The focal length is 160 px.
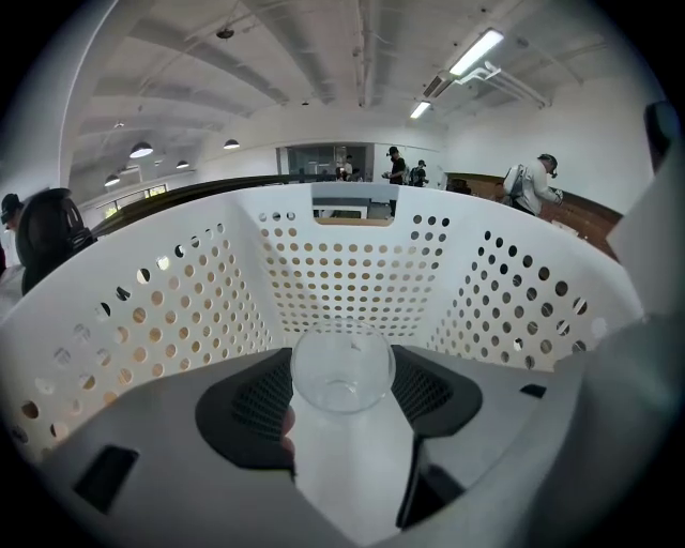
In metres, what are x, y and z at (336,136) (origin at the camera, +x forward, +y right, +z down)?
(4.572, -0.136, -4.547)

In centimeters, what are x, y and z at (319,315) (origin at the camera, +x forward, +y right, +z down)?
(21.9, -2.9, 6.3)

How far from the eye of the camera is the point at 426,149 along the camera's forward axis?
439.5 cm

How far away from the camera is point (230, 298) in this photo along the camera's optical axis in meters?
0.148

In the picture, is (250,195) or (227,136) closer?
(250,195)

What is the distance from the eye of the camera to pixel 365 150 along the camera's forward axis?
4.919 m

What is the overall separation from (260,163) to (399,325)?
6893mm

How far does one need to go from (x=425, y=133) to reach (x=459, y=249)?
6.667m

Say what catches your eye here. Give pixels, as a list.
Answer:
- clear cup [344, 368]

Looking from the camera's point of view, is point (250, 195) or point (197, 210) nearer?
point (197, 210)

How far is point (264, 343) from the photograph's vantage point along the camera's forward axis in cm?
20.5

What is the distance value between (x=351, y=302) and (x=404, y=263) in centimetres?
8.0

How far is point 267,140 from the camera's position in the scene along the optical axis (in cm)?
455.1

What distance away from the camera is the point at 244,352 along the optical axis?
0.160 m

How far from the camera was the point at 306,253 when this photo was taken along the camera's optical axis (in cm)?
17.3

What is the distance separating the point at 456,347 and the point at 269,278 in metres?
0.239

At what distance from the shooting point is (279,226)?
161 millimetres

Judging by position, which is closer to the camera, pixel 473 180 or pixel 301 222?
pixel 301 222
